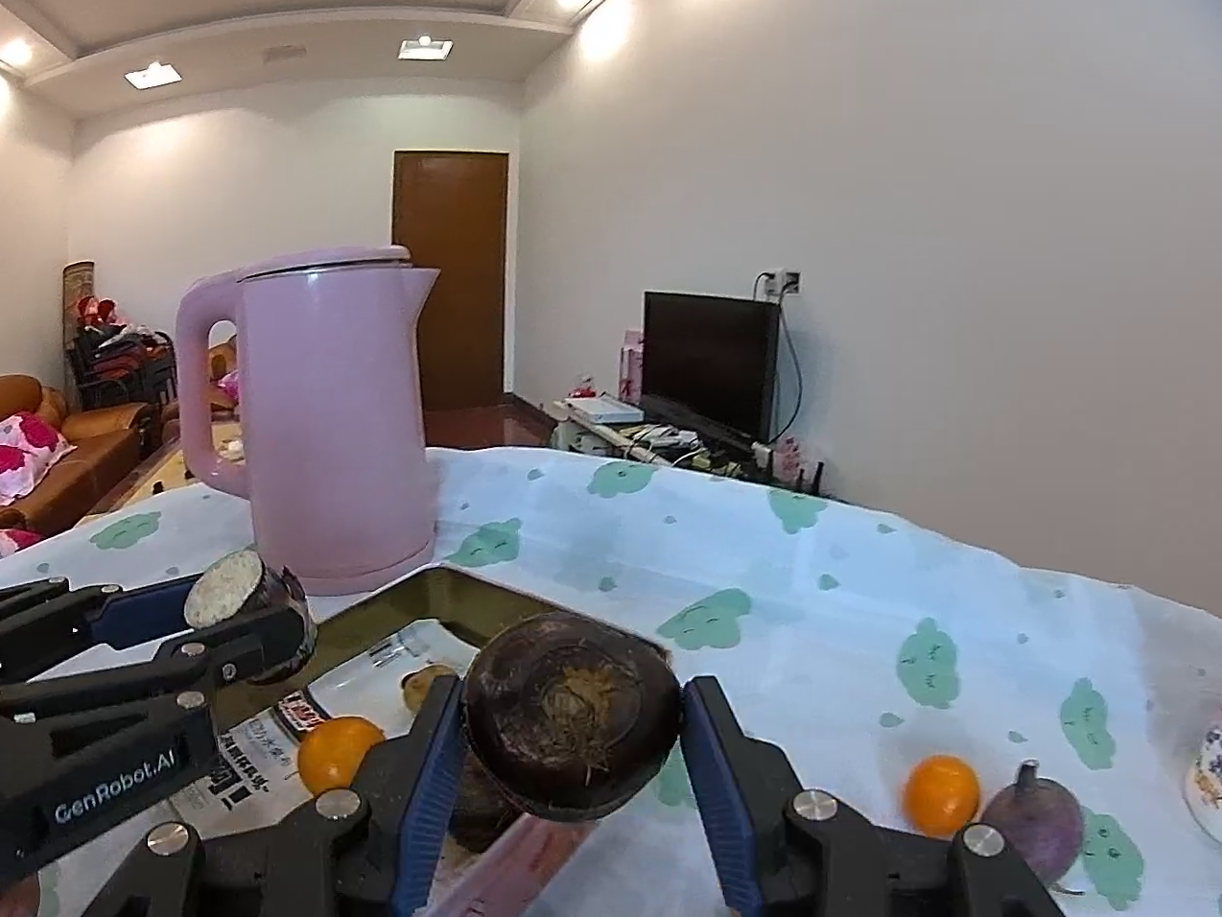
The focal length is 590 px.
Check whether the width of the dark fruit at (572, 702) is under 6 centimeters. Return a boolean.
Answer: True
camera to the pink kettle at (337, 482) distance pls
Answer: 35.8 centimeters.
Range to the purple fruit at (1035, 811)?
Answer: 15.6 centimeters.
